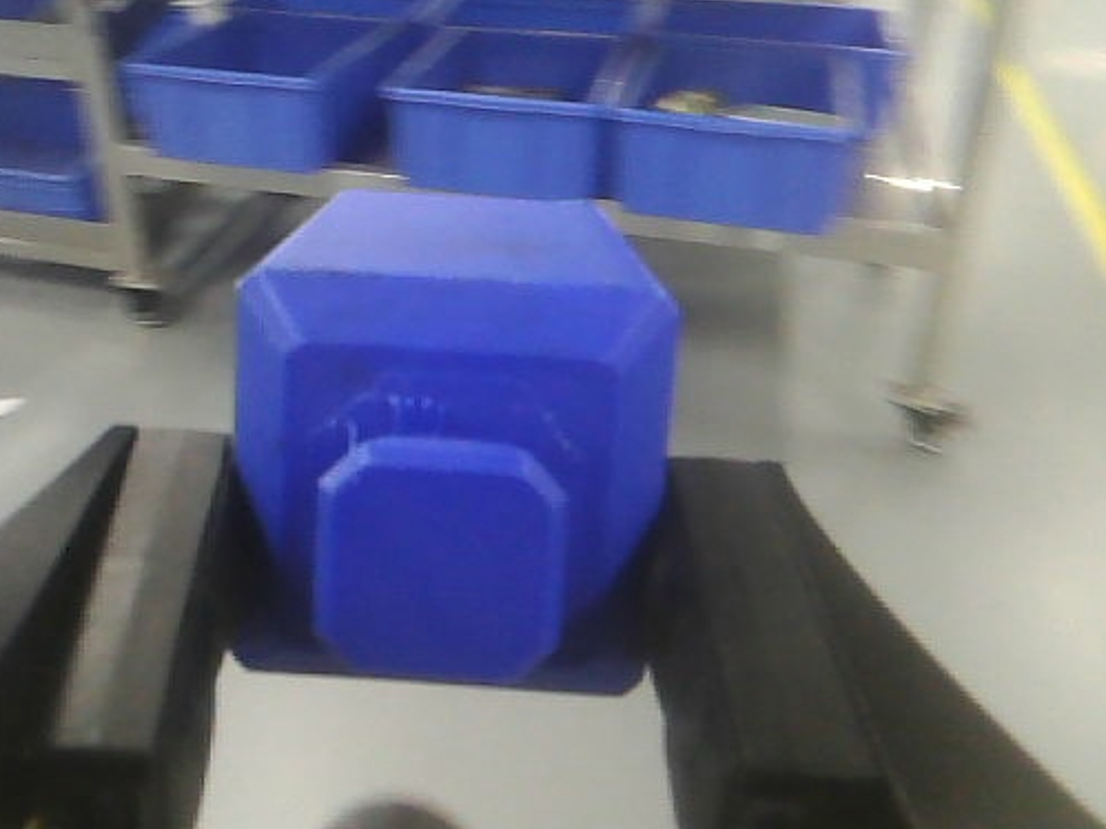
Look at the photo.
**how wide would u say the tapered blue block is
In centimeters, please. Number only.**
4.2

